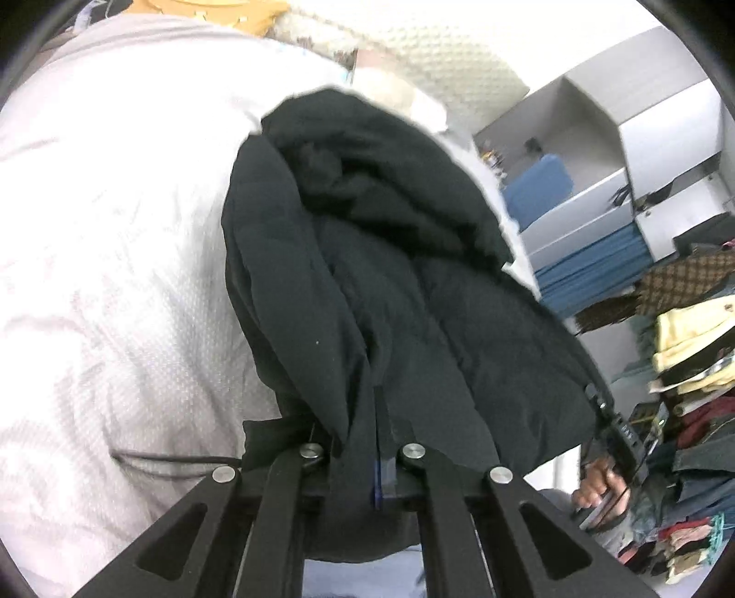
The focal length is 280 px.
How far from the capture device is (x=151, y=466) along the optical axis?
0.518ft

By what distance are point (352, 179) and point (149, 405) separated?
295 millimetres

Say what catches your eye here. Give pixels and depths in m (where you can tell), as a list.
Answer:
- black jacket (367, 257): 0.281 m
- white bedspread (115, 275)

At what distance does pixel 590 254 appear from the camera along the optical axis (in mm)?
1563

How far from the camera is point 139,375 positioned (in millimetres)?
183

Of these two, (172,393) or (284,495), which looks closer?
(284,495)

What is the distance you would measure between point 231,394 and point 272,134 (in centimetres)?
24.5

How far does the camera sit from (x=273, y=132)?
0.212m

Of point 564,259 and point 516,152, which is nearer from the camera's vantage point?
point 516,152

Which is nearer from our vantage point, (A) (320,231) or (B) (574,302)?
(A) (320,231)

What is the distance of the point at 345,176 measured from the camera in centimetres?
27.3

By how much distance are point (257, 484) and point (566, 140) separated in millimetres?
1892

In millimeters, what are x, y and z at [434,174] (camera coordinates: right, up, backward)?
(83, 174, -298)

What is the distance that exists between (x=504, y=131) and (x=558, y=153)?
1.183 feet

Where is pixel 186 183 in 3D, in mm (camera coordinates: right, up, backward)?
(-222, 170, -268)

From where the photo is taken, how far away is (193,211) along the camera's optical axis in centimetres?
26.6

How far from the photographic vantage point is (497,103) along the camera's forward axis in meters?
0.958

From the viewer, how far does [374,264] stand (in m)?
0.283
